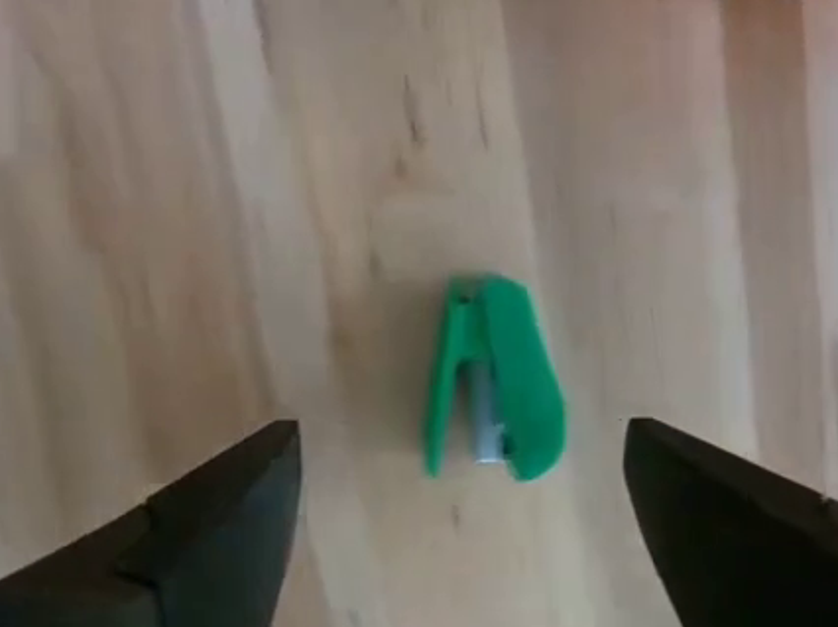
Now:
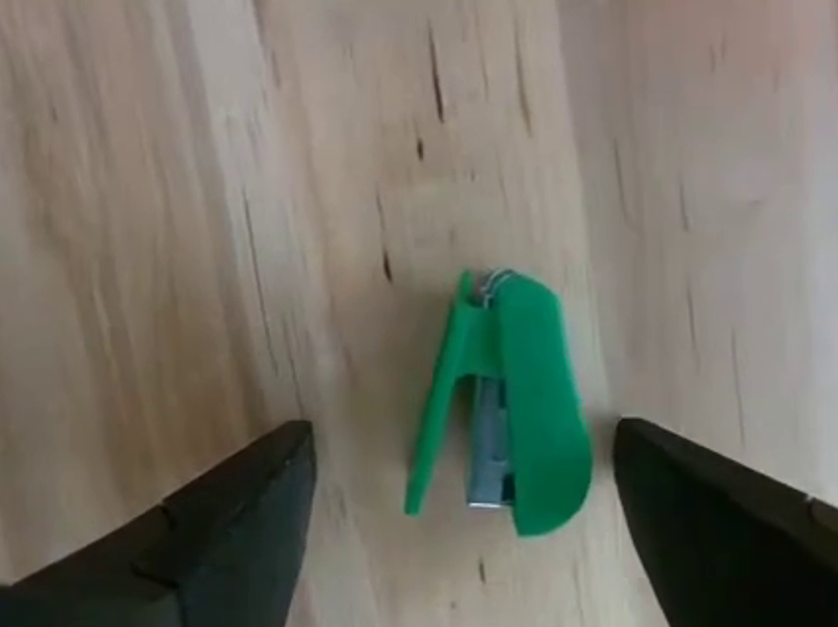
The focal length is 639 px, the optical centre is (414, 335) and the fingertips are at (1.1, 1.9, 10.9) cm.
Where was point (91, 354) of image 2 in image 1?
[125, 342]
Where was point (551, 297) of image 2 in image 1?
[526, 295]
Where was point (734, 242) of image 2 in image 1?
[651, 243]
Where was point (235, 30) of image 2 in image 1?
[248, 67]
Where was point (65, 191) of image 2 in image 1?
[105, 206]
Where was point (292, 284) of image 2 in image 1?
[298, 283]
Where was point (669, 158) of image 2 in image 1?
[599, 178]
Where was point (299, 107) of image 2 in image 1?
[302, 135]
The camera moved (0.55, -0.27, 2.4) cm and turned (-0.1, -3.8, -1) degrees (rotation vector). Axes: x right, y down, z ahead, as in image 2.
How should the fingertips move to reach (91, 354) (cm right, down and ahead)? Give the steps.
In image 1: (125, 342)
Lens distortion: small
With the camera's turn undone = (125, 342) rotated by (0.1, 3.8, 1) degrees = (175, 336)
Parallax in x = 175 - 91 = 84 px
Pixels from centre = 175 - 414 = -239 px
Depth = (focal length * move right - pixels from centre * move ahead) / parallax = (639 * 0.55 - (-239) * 2.4) / 84 = (351.45 - (-573.6)) / 84 = 925.05 / 84 = 11.0 cm
Right of the camera = (x - centre x) * depth / focal length = (91 - 414) * 11.0 / 639 = -5.6 cm
Down from the camera = (y - centre y) * depth / focal length = (354 - 335) * 11.0 / 639 = 0.3 cm
From the fingertips = (right, down, depth) - fingertips = (-5.6, 0.3, 11.0) - (1.1, 1.9, 10.9) = (-6.7, -1.6, 0.1) cm
Would closing now pinch that exact spot? no
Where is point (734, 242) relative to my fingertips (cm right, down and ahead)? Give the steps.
In image 1: (651, 243)
Lens distortion: small
With the camera's turn undone = (651, 243) rotated by (0.1, 3.8, 1) degrees = (702, 244)
Parallax in x = 702 - 734 = -32 px
Pixels from centre = 702 - 414 = 288 px
Depth = (focal length * move right - pixels from centre * move ahead) / parallax = (639 * 0.55 - 288 * 2.4) / (-32) = (351.45 - 691.2) / (-32) = -339.75 / (-32) = 10.6 cm
Right of the camera = (x - centre x) * depth / focal length = (734 - 414) * 10.6 / 639 = 5.3 cm
Down from the camera = (y - centre y) * depth / focal length = (242 - 335) * 10.6 / 639 = -1.5 cm
From the fingertips = (right, down, depth) - fingertips = (5.3, -1.5, 10.6) - (1.1, 1.9, 10.9) = (4.2, -3.4, -0.3) cm
Would closing now pinch that exact spot? no
